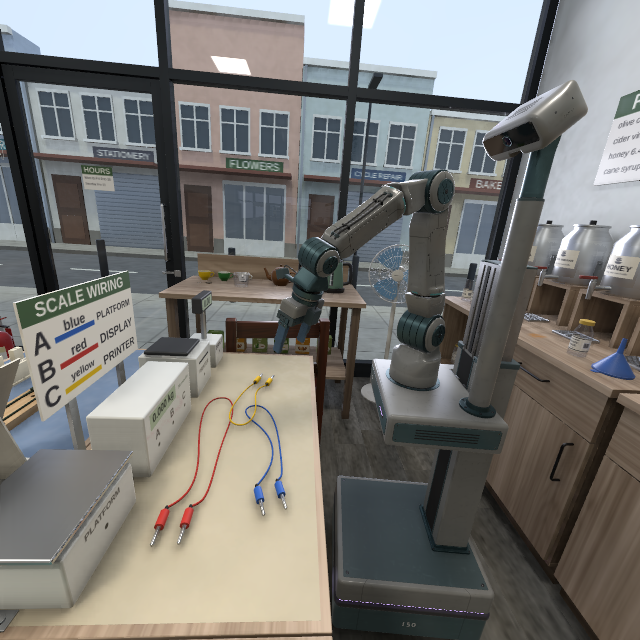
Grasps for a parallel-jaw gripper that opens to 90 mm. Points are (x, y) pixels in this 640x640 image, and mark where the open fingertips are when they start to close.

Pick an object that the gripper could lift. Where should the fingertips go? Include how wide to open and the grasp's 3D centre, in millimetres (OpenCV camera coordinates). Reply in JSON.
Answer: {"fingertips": [[268, 487], [288, 485]], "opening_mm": 38, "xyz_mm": [-79, 318, 589]}

